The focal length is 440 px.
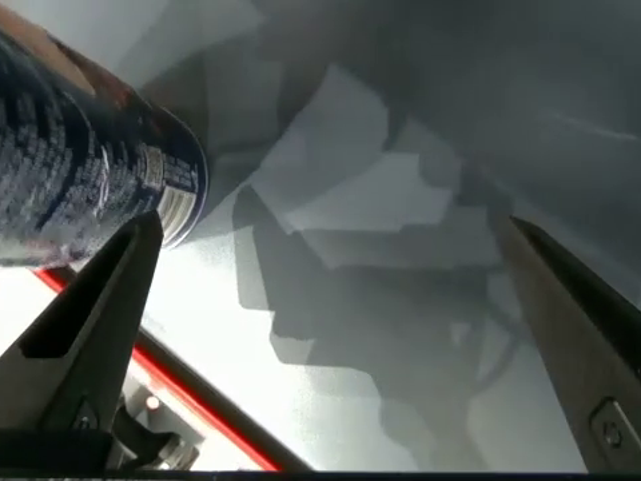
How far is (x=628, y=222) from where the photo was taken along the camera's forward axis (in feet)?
0.622

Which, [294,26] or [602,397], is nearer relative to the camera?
[602,397]

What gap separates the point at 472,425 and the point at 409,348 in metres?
0.041

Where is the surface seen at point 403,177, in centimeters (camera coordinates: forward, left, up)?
(19.5, -3.7, 2.8)

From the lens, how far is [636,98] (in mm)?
194

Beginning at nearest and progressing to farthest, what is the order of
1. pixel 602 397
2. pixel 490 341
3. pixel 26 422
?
1. pixel 26 422
2. pixel 602 397
3. pixel 490 341

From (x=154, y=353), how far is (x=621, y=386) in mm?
176

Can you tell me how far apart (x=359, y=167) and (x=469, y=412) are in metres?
0.115

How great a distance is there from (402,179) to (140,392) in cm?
15.4

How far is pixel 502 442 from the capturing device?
0.608ft

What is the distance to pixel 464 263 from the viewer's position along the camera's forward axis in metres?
0.191

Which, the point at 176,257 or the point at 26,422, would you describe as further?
the point at 176,257

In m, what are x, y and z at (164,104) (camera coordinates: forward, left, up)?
(0.200, 0.073, 0.064)

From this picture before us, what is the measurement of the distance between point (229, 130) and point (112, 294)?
0.418 feet

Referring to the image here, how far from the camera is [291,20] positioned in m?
0.202

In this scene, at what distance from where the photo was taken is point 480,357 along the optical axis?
18.8 centimetres

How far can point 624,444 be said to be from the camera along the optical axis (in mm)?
77

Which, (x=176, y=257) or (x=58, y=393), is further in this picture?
(x=176, y=257)

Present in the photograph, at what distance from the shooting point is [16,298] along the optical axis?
8.10 inches

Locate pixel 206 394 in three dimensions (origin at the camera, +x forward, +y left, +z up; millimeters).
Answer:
(194, 51, -69)

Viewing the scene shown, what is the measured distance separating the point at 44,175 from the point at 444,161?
0.155 meters

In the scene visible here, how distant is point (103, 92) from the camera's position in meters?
0.115

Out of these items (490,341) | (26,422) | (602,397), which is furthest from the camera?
(490,341)
